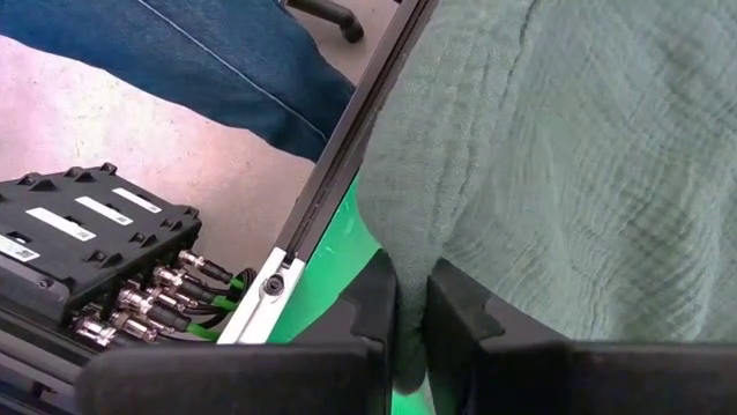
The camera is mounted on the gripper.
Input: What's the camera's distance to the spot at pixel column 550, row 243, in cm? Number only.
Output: 14.9
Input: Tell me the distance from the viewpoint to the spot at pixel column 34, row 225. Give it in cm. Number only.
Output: 25.6
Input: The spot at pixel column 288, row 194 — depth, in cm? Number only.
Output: 106.7
